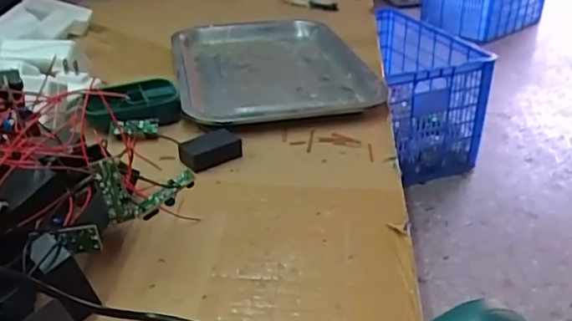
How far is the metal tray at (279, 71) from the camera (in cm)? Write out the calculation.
Edges: (179, 95), (381, 79)
True size ≈ 23.6 cm
Size in pixels = √((381 - 179)² + (95 - 79)²) = 203 px
Focal length ≈ 570 px
Depth = focal length · true size / size in pixels = 570 · 23.6 / 203 = 66.3 cm
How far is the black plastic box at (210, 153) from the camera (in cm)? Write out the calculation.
Edges: (180, 161), (240, 138)
True size ≈ 5.5 cm
Size in pixels = √((240 - 180)² + (161 - 138)²) = 64 px
Depth = focal length · true size / size in pixels = 570 · 5.5 / 64 = 49.0 cm
